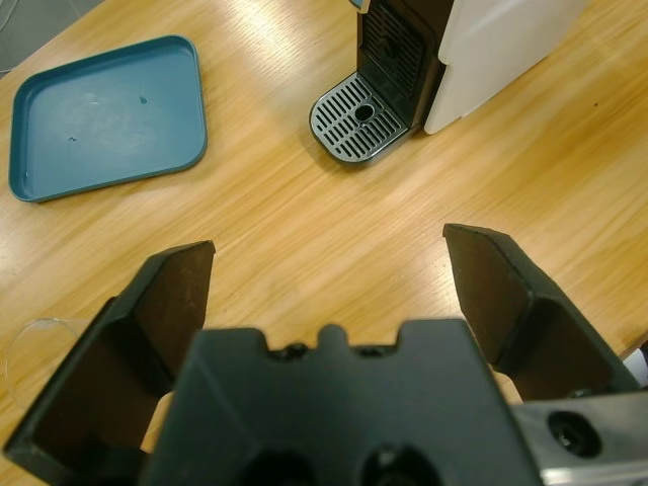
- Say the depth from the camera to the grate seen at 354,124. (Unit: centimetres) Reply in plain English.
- The camera is separated from the grate seen at 354,124 by 29.9 centimetres.
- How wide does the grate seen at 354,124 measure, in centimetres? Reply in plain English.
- The width across the grate seen at 354,124 works out to 7.3 centimetres.
